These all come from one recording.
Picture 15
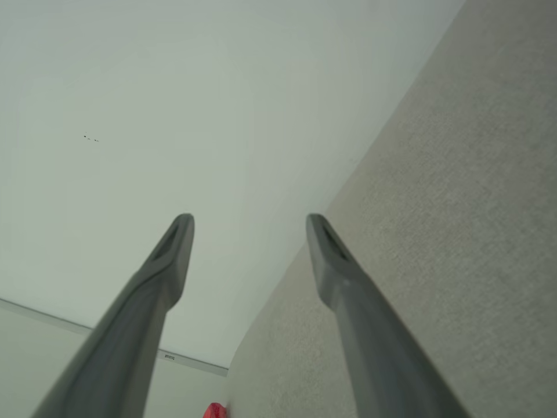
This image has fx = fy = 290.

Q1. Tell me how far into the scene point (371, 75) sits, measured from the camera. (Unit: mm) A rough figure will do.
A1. about 530 mm

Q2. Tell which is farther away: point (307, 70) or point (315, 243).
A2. point (307, 70)

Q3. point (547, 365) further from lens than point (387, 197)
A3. no

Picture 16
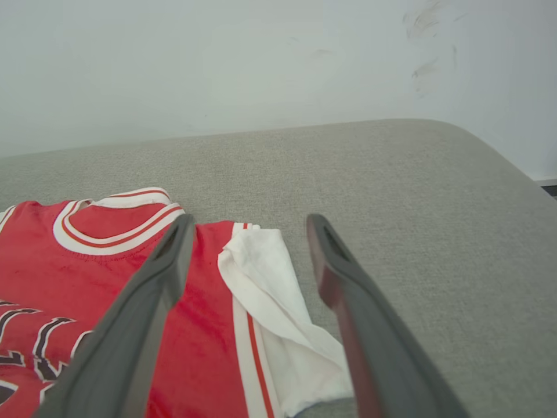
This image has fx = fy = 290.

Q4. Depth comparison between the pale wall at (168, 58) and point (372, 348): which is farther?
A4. the pale wall at (168, 58)

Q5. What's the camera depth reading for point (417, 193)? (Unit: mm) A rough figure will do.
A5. about 315 mm

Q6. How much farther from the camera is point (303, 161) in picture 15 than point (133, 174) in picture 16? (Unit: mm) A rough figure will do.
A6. 281 mm

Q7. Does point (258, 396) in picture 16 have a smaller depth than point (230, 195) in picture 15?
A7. yes

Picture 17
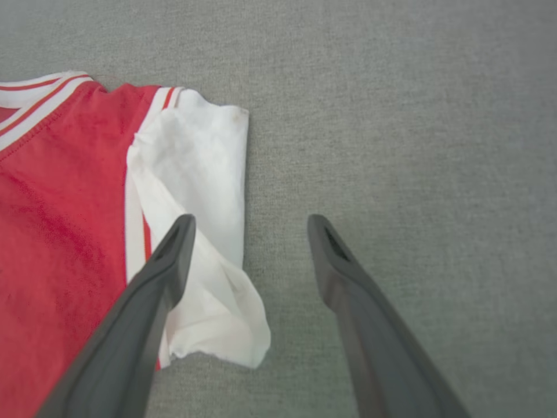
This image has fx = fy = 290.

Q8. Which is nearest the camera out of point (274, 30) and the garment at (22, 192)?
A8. the garment at (22, 192)

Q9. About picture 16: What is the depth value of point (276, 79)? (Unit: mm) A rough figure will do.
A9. about 550 mm

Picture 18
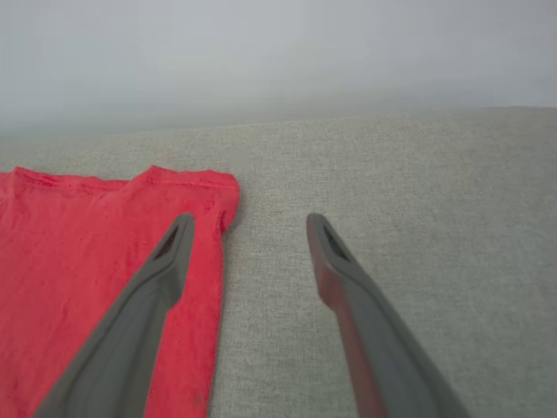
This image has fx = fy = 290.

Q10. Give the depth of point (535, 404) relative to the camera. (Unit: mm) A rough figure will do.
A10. about 157 mm

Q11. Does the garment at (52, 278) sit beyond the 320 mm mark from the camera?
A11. no

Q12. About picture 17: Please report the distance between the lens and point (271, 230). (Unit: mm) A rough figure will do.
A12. about 153 mm

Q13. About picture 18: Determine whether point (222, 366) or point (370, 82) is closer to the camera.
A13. point (222, 366)

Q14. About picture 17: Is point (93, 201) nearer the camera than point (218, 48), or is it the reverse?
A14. point (93, 201)

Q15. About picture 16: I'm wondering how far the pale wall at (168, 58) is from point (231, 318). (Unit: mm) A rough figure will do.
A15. about 500 mm

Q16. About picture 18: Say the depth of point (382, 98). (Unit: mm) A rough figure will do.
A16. about 415 mm

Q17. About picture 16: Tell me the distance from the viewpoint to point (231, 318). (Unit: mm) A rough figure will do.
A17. about 193 mm

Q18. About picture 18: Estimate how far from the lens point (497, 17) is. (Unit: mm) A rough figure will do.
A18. about 315 mm

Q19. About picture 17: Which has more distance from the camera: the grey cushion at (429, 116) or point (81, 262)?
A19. the grey cushion at (429, 116)

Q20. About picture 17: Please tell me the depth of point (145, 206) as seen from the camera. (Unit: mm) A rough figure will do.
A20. about 130 mm

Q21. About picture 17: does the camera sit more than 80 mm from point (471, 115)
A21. yes

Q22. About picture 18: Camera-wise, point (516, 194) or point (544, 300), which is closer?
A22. point (544, 300)

